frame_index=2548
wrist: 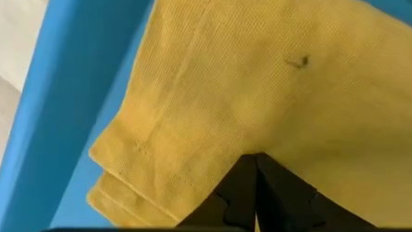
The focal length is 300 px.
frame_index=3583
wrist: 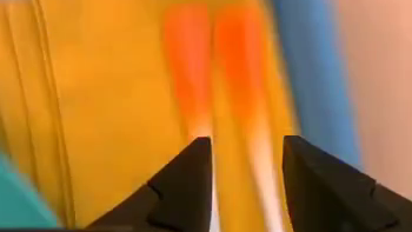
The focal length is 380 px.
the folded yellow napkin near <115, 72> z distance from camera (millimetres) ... 161
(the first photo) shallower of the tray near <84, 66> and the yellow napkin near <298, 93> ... yellow napkin
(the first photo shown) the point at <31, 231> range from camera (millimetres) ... 156
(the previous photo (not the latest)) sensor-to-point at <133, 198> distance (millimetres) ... 117
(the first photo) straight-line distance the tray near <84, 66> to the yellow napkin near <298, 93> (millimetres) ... 75
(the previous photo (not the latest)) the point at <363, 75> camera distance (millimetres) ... 81
